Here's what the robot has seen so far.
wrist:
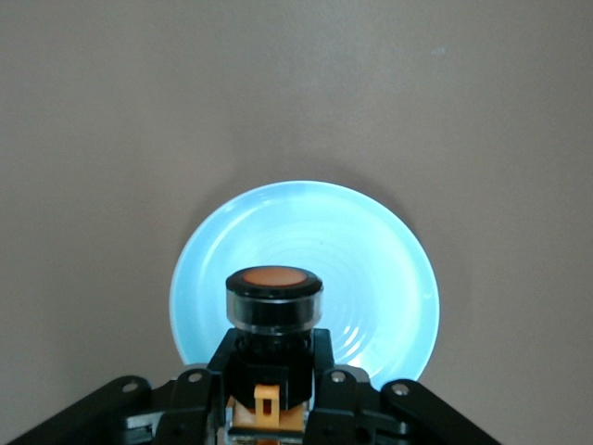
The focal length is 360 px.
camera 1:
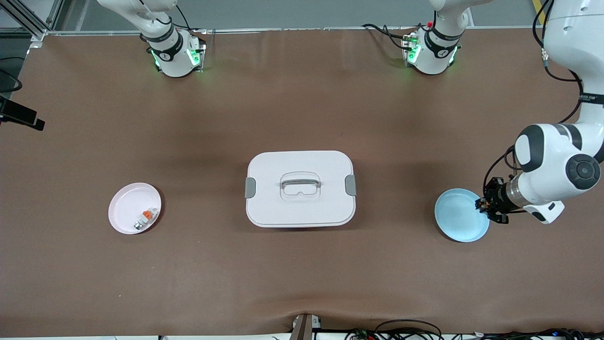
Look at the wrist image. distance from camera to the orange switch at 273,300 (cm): 12.5
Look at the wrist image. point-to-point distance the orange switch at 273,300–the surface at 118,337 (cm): 20.9
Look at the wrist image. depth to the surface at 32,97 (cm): 24.9
